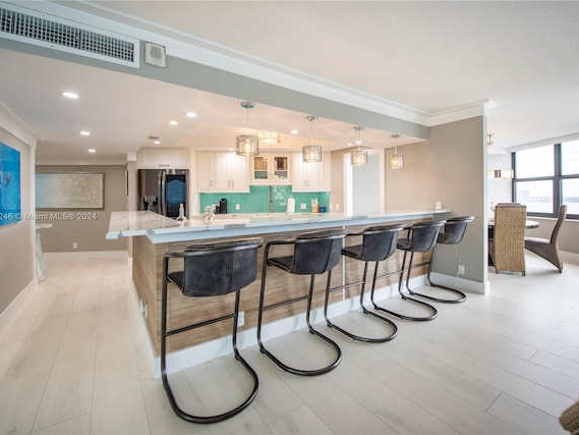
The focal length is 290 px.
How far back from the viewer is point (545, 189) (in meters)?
5.92

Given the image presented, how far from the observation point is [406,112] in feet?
12.1

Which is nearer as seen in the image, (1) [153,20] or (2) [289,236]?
(1) [153,20]

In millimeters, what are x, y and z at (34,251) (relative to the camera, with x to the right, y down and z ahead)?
(-3385, 445, 3836)

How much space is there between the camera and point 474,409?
1601 mm

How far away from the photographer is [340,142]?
4.17m

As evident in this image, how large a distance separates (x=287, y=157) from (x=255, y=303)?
3769mm

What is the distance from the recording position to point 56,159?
5662 millimetres

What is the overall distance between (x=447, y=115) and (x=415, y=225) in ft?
6.15

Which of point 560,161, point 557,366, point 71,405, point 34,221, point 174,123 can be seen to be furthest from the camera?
point 560,161

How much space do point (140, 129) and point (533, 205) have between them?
7.62 m

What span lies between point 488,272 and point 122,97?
5.40 m

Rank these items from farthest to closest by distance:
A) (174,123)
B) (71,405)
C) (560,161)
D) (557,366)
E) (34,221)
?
(560,161) → (34,221) → (174,123) → (557,366) → (71,405)

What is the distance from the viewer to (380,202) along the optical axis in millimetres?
4767

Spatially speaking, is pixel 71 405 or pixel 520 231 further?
pixel 520 231

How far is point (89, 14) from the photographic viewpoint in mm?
1760

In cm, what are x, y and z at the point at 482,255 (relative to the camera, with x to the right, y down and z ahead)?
(241, 47, 354)

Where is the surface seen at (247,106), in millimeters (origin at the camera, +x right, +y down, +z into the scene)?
(-368, -984, 2547)

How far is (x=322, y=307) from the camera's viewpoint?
9.15 feet

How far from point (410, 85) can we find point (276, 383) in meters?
2.95

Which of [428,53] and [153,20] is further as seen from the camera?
[428,53]

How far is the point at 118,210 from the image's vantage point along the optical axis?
20.0 feet

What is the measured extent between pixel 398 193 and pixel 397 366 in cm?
298
